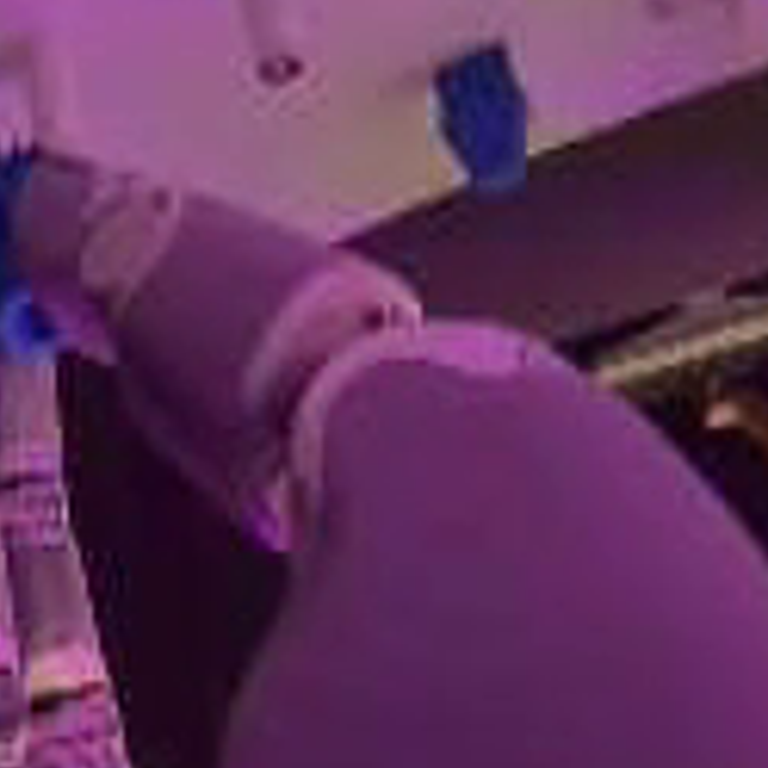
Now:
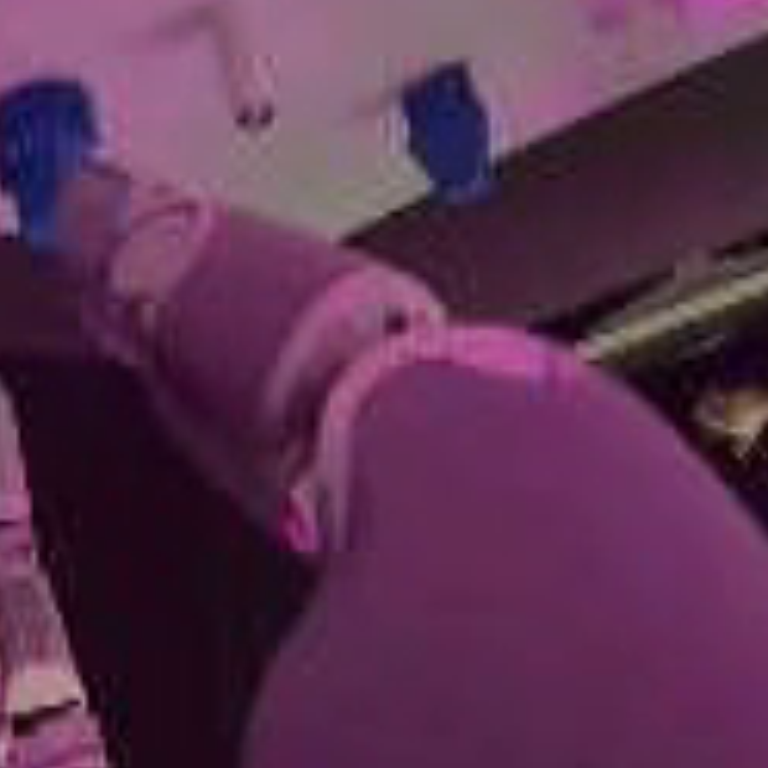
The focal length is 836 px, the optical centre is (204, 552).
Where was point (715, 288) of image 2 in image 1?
[725, 326]
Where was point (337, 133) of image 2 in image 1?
[373, 103]
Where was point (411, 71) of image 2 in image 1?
[450, 47]
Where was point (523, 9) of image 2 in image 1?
out of view
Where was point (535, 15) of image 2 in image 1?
out of view
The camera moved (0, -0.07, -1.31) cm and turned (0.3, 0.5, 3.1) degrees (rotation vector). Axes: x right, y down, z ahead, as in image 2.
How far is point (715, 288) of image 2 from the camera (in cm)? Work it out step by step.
Match in image 1: (725, 326)
Lens distortion: too large to triangulate
Depth ≈ 133.9 cm
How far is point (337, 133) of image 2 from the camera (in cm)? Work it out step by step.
Match in image 1: (373, 103)
Lens distortion: too large to triangulate
Depth ≈ 21.1 cm
